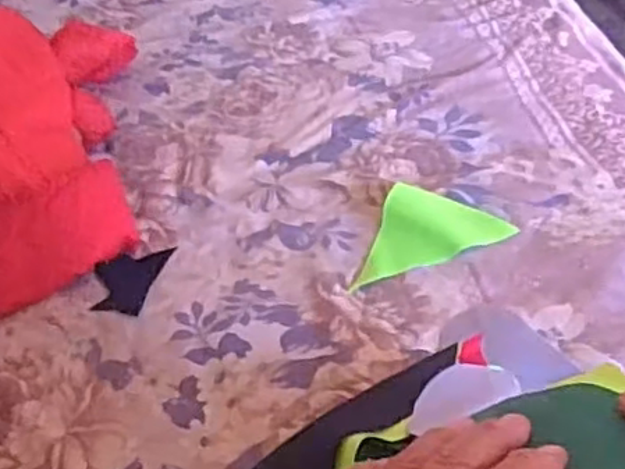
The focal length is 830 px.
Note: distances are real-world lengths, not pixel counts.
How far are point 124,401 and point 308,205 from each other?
31.3cm

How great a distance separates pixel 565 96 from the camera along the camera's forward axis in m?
1.064

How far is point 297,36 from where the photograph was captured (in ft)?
4.017

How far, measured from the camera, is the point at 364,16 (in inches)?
49.00

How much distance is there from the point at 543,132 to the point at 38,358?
0.633 meters

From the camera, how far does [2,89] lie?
0.939m

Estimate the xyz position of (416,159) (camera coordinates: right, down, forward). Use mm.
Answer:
(125, -90, 1000)

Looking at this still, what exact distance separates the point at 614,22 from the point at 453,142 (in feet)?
4.703

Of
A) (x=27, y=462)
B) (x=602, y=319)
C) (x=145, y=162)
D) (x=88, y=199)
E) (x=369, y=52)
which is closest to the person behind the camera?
(x=27, y=462)

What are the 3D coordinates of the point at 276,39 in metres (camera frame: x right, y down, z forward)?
(-0.054, -0.288, 1.221)

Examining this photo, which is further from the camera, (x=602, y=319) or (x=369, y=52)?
(x=369, y=52)

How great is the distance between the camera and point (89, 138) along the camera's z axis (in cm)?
102.6

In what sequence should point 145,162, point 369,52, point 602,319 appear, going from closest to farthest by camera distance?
point 602,319 → point 145,162 → point 369,52

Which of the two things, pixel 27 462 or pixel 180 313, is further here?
pixel 180 313

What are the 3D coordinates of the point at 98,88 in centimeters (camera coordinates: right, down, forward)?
(-28.7, -19.6, 110.3)

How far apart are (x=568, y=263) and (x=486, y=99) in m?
0.300

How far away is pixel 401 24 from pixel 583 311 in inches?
22.78

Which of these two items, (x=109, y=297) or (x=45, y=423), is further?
(x=109, y=297)

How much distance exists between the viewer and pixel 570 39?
3.798 feet

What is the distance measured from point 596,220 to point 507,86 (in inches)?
10.34

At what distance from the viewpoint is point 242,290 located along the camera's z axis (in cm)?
85.8

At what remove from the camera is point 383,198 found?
0.937 metres

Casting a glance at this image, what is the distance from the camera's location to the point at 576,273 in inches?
33.01
